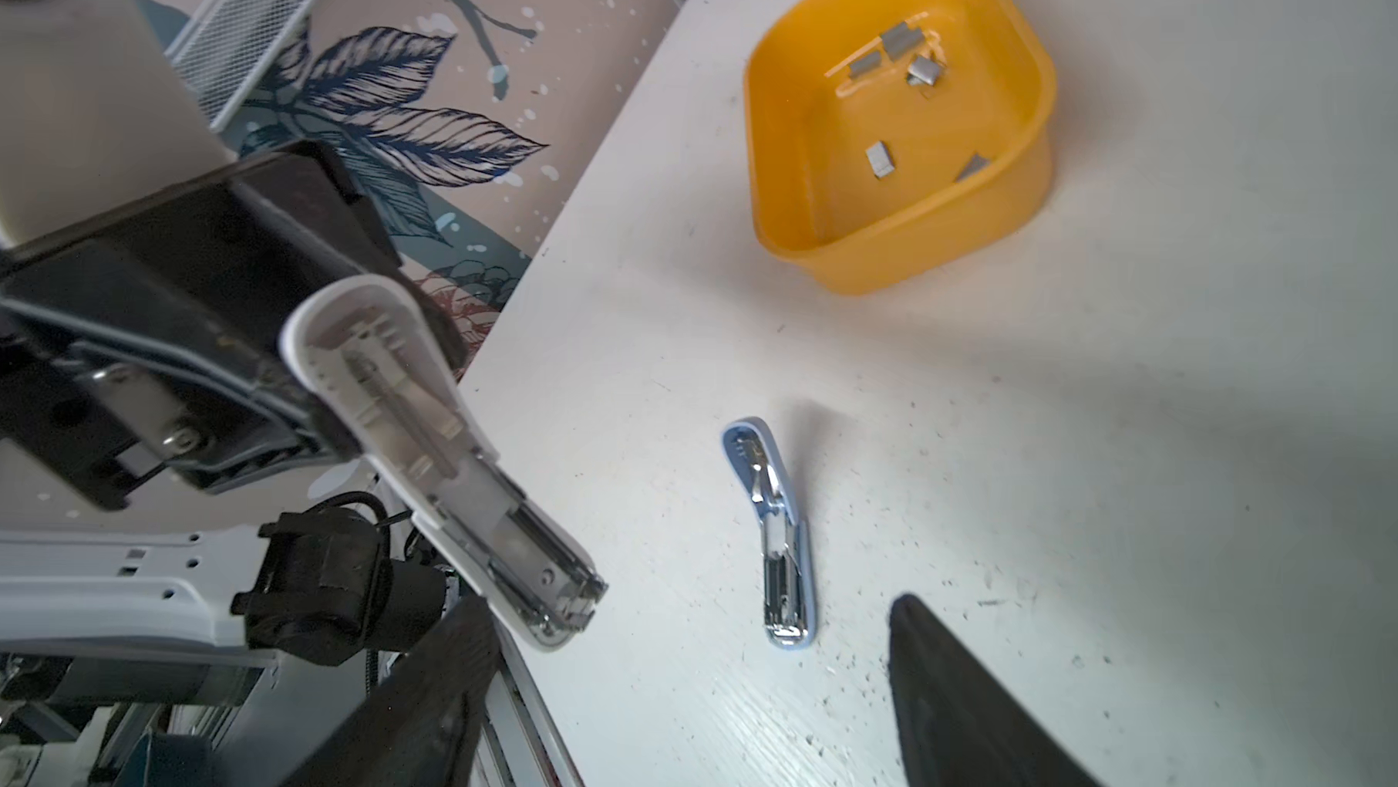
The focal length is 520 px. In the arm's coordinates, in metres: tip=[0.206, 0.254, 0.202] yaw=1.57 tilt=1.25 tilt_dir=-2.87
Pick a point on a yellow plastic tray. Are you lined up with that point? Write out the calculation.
Yellow plastic tray: pixel (986, 97)
Spot straight below the gripper: (979, 704)
Offset right in the picture ≈ 0.110 m
Offset up in the picture ≈ 0.292 m
Picture right, in the arm's axes = (cos(yaw), sin(yaw)) = (cos(1.57), sin(1.57)) = (0.001, 1.000)
Picture up, in the arm's axes = (-sin(yaw), cos(yaw)) = (-1.000, 0.001)
Move = offset right × picture right + offset up × picture up = 0.110 × (0.001, 1.000) + 0.292 × (-1.000, 0.001) = (-0.292, 0.110) m
Target = tip + move = (0.206, 0.254) + (-0.292, 0.110) = (-0.086, 0.364) m
Length of the move = √((-0.292)² + 0.110²) = 0.312 m
Lined up (within 0.02 m)? 0.312 ≥ 0.02, so no
